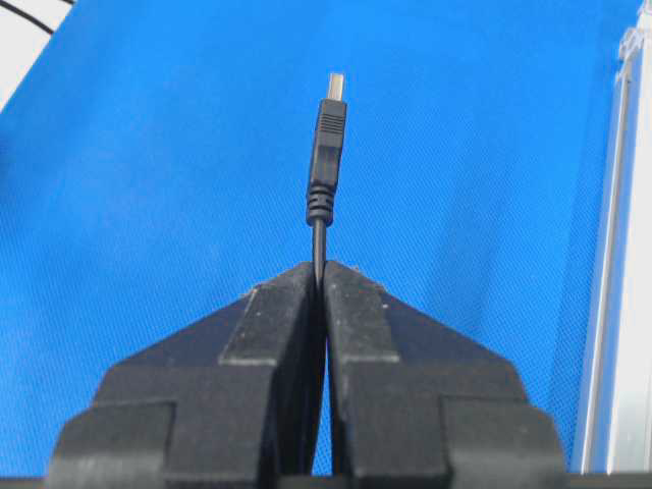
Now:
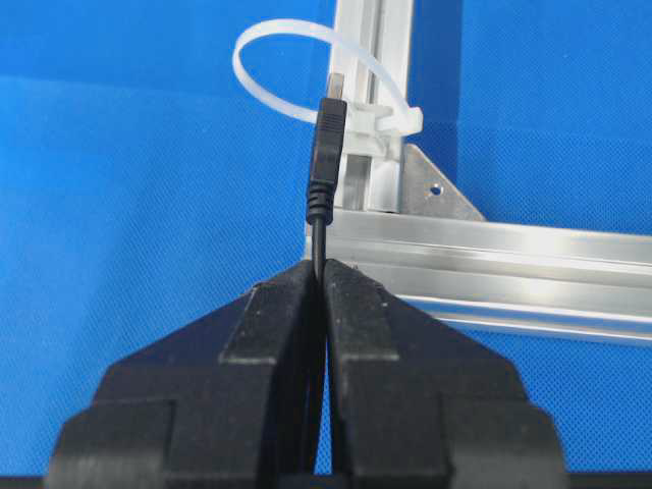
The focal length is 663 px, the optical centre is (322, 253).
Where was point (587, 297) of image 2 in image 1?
out of view
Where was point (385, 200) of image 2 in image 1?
out of view
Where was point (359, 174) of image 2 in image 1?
out of view
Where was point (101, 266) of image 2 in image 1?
out of view
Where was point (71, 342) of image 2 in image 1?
out of view
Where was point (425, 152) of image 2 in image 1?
out of view
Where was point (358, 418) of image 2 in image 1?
on the gripper
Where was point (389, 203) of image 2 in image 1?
out of view
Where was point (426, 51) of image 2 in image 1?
out of view
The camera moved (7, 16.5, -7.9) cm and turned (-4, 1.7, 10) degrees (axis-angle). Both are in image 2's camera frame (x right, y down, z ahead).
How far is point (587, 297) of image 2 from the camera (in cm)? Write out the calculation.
Same point in image 1: out of view, so can't triangulate
Estimated depth ≈ 21.4 cm
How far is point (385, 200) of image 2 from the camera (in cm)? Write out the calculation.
Same point in image 1: out of view, so can't triangulate
Estimated depth ≈ 22.4 cm
